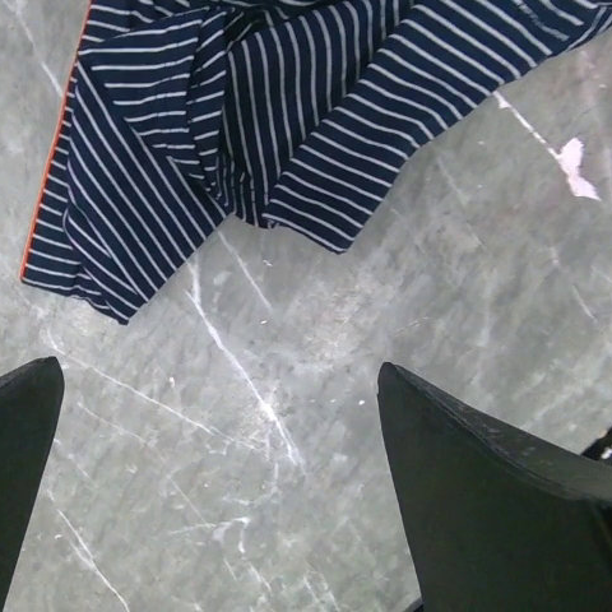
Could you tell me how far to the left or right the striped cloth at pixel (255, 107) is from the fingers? Right 1 cm
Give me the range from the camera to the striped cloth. 22 cm
